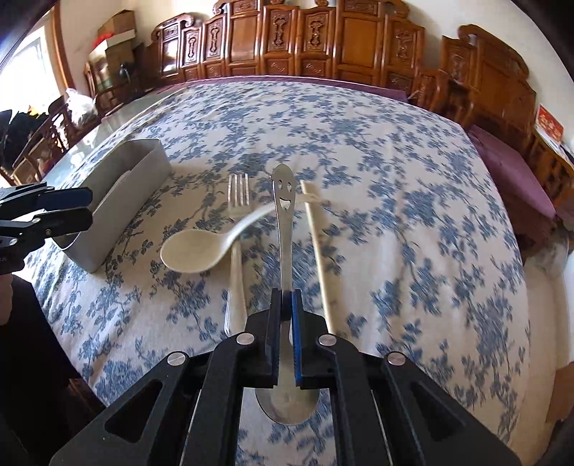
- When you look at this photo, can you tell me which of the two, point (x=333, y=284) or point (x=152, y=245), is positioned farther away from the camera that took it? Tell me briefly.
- point (x=152, y=245)
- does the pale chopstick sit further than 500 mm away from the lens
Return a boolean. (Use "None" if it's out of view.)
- False
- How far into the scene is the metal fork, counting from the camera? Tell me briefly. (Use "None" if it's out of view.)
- Estimated at 199 mm.
